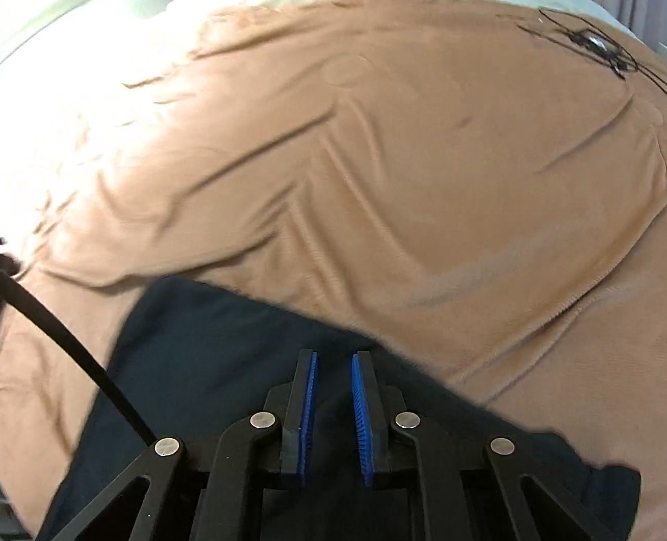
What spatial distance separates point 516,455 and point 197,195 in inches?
9.95

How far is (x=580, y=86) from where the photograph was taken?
212mm

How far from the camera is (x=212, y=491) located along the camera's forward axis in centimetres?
5.1

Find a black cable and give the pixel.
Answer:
(31, 304)

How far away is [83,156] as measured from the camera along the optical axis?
363mm

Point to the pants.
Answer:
(215,345)

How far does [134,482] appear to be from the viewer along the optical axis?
2.01 inches

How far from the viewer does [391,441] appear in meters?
0.074

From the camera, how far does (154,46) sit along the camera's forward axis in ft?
1.641

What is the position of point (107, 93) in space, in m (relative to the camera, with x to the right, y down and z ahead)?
(-0.447, -0.352, 0.443)

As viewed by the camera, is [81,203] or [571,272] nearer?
[571,272]

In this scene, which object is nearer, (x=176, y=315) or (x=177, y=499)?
(x=177, y=499)

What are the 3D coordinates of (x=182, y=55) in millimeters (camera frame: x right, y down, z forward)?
(-271, -389, 433)

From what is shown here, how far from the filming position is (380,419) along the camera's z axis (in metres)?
0.079

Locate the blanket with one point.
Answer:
(388, 166)

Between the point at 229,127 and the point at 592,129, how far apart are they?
1.063ft

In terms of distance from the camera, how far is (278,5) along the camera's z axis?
18.05 inches

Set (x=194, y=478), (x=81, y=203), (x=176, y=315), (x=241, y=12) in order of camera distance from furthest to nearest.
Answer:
1. (x=241, y=12)
2. (x=81, y=203)
3. (x=176, y=315)
4. (x=194, y=478)

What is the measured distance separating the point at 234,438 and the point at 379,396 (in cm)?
4.4

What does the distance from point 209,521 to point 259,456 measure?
0.082 ft
